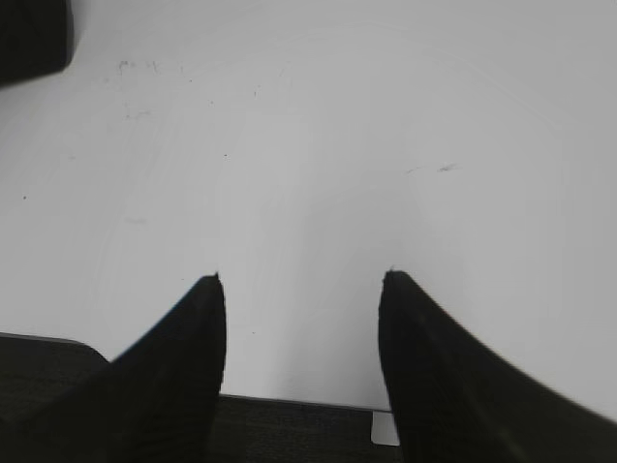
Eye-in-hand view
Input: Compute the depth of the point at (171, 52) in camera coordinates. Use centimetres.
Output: 42.7
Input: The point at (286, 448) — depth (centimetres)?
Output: 100.8
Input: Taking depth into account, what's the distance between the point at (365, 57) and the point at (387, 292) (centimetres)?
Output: 35.7
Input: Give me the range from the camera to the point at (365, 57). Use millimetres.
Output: 424
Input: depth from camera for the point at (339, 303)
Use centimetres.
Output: 33.3
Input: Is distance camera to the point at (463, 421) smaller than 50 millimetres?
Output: no
